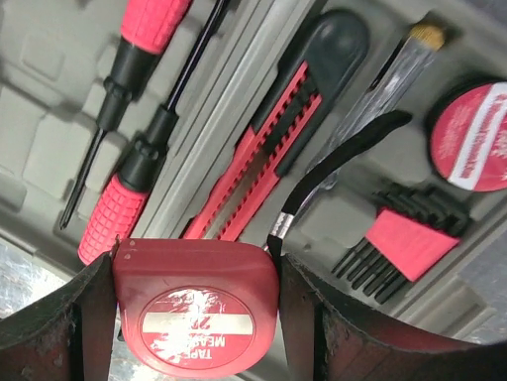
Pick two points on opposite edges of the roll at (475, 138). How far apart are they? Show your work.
True span ≈ 4.0 cm
Endpoints: (475, 87), (475, 190)
Span in pixels = 190 − 87 = 103 px
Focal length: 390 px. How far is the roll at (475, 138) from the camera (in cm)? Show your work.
Depth = focal length × true span / span in pixels = 390 × 4.0 / 103 = 15.1 cm
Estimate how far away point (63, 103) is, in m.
0.19
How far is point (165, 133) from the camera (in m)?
0.18
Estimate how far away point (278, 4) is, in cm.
14.2
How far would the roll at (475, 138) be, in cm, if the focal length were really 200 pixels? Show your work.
Depth = focal length × true span / span in pixels = 200 × 4.0 / 103 = 7.8 cm
